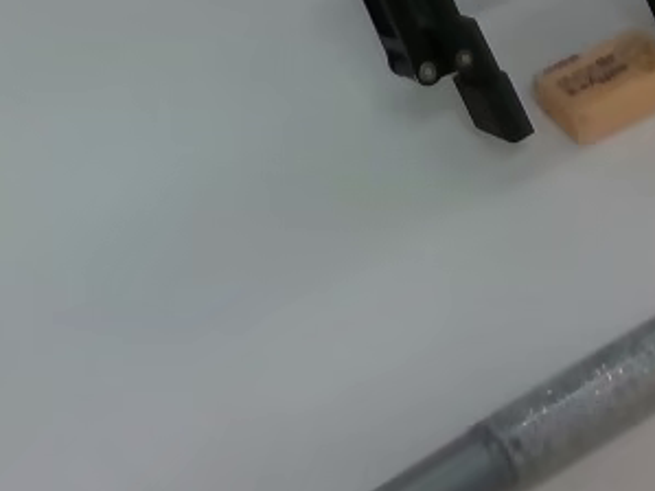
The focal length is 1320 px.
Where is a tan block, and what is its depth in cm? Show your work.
Position in the image: (610, 82)
Edges: (592, 49), (630, 126)
Size in the image = sqrt((630 - 592)^2 + (126 - 49)^2) = 86 px
Physical size ≈ 2.3 cm
Distance = focal length * physical size / size in the image = 1320 * 2.3 / 86 = 35.3 cm
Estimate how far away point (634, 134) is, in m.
0.34
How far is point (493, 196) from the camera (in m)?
0.34
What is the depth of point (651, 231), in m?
0.32
